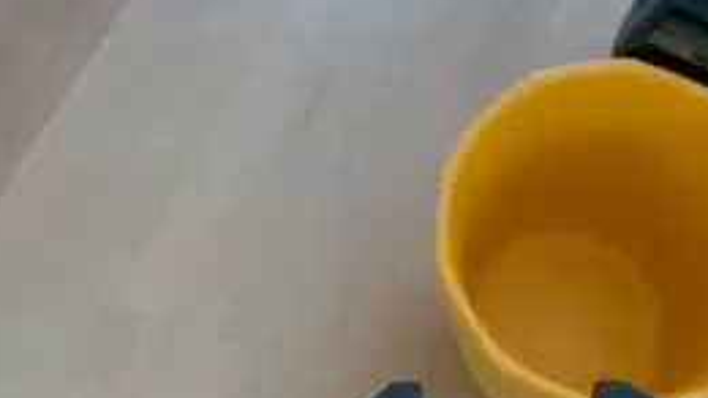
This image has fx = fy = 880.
1. What's the camera's distance to pixel <23, 173>? Report lengths in mm. Return JSON.
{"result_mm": 295}
2. Work out how far pixel <505, 282> is from the camera's viewpoint. Report lengths in mm. Return JSON.
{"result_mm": 292}
3. Pixel <494, 88> is it farther from camera than pixel <630, 53>? Return JSON.
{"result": true}
